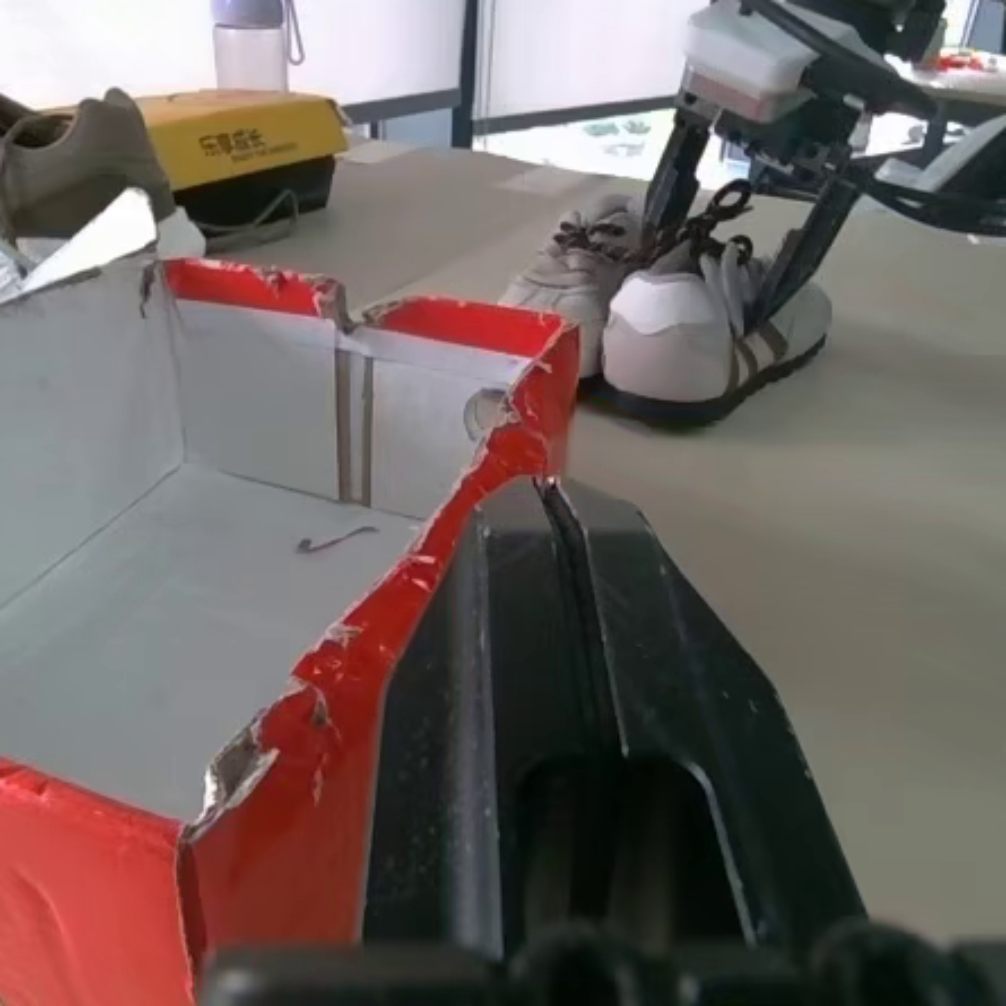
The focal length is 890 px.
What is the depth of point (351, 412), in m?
0.28
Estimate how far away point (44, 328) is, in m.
0.24
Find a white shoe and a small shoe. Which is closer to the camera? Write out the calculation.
White shoe: at (683, 349), depth: about 33.9 cm
Small shoe: at (573, 281), depth: about 37.7 cm
Comparison: 33.9 < 37.7
Answer: white shoe
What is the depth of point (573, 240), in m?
0.40
